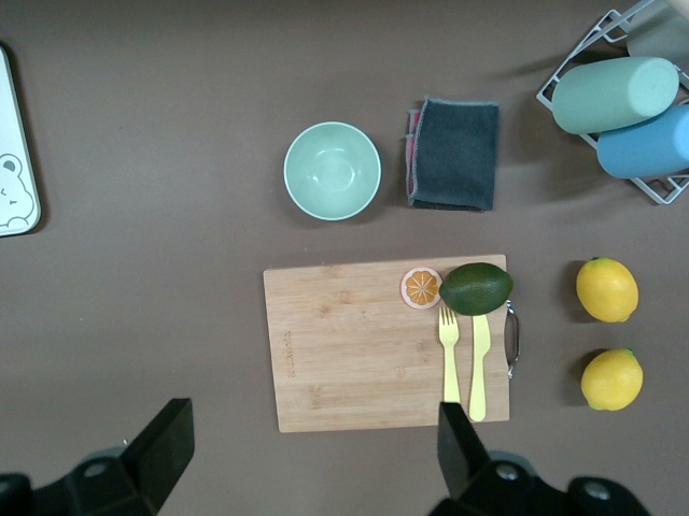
the wooden cutting board near <360, 349> distance to camera: 58.0 centimetres
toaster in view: No
the spot at <587, 89> camera depth: 44.5 centimetres
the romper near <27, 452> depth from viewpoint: Not in frame
